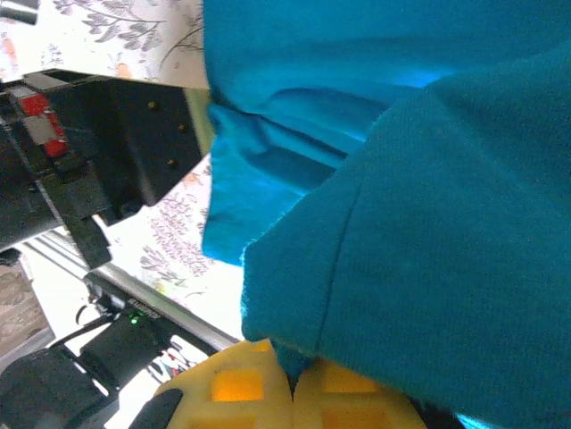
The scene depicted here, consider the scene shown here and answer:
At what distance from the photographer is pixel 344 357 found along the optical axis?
65mm

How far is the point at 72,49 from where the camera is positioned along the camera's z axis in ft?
0.798

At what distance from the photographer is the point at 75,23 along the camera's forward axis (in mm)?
230

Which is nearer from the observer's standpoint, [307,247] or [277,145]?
[307,247]

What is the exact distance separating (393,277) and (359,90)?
0.349 feet

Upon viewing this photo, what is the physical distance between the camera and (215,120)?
189mm

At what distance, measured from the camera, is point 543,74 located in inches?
3.78

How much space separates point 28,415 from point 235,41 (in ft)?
1.050

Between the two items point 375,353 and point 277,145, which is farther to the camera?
point 277,145

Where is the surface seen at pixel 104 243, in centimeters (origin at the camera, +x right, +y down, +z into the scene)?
(-7.1, 1.1, 13.3)

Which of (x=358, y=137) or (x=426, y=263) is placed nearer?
(x=426, y=263)

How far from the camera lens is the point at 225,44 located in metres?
0.172

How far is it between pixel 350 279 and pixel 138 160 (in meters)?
0.119

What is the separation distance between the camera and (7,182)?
125 millimetres

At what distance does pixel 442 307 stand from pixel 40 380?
13.78 inches

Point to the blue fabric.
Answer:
[419, 223]

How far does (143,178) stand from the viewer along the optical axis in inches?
6.17

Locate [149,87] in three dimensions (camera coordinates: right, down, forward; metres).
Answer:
(-0.059, -0.054, 0.147)
